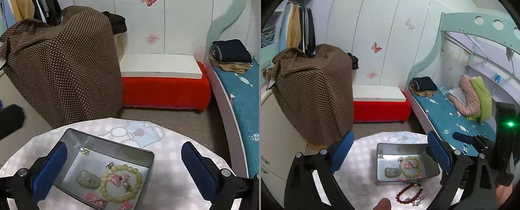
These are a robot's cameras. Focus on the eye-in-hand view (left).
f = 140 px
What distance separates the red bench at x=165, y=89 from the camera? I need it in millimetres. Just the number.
1010
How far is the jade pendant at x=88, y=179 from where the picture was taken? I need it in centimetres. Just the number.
20.9
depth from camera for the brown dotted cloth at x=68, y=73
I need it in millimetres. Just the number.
521
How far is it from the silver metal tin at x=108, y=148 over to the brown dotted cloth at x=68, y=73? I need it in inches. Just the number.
16.6
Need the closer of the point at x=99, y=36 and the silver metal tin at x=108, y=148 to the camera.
silver metal tin at x=108, y=148
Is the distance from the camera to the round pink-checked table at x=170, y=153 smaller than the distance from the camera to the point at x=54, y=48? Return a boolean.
True
